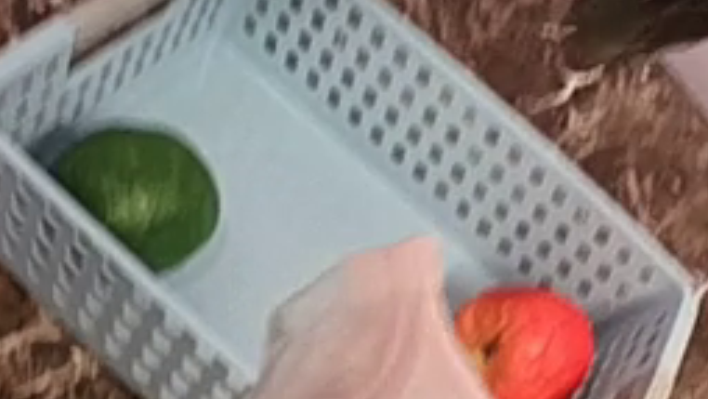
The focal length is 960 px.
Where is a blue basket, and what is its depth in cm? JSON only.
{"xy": [344, 138], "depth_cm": 50.8}
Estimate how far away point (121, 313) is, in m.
0.351
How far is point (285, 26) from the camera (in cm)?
49.6
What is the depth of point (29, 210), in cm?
34.5
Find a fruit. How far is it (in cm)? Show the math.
Location: (531, 339)
Endpoints: (496, 290), (567, 397)
Size in the image = sqrt((567 - 496)**2 + (397 - 290)**2) = 128 px
Actual size ~ 6.0 cm
Depth = focal length * actual size / size in the image = 960 * 6.0 / 128 = 45.0 cm
